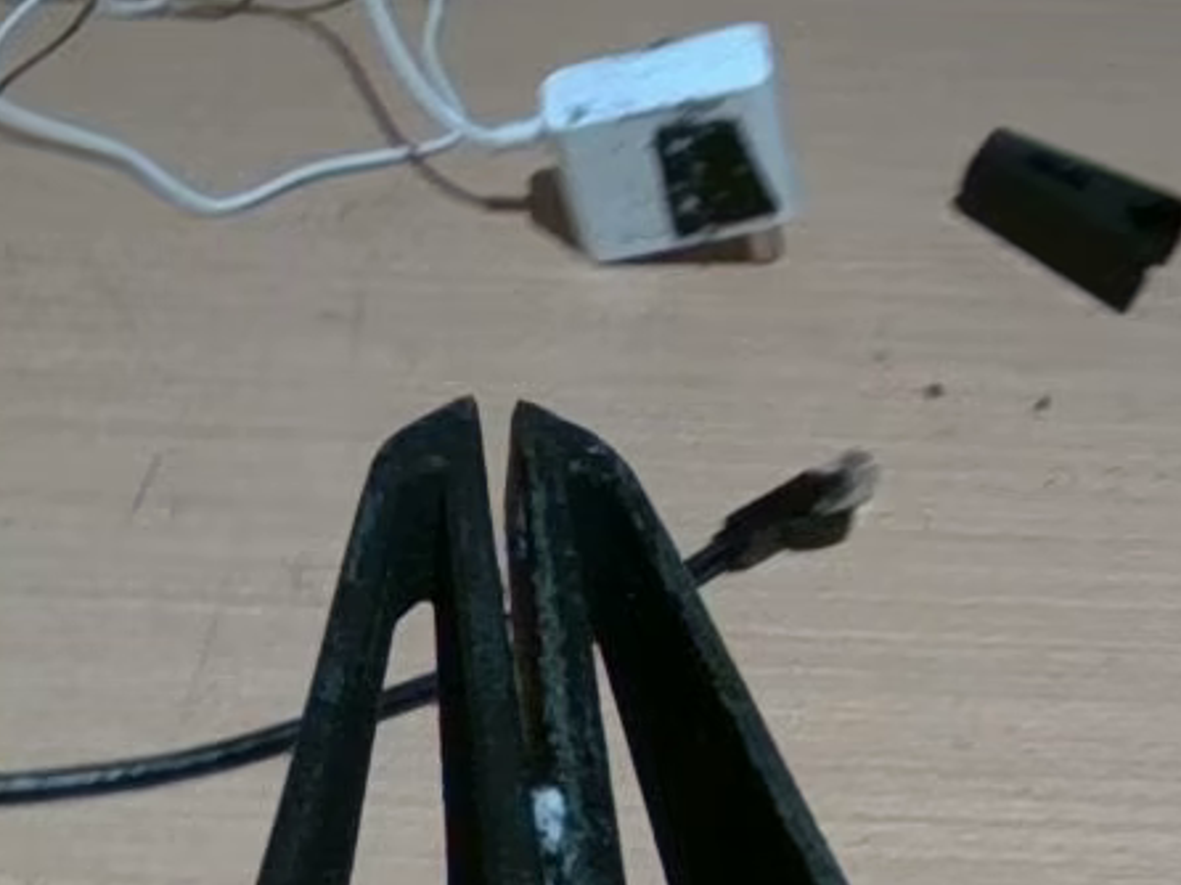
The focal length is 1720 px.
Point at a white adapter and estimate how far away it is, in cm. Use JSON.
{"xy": [668, 133], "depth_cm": 43.2}
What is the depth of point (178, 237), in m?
0.449
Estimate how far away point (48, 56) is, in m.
0.506
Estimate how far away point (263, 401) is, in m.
0.407
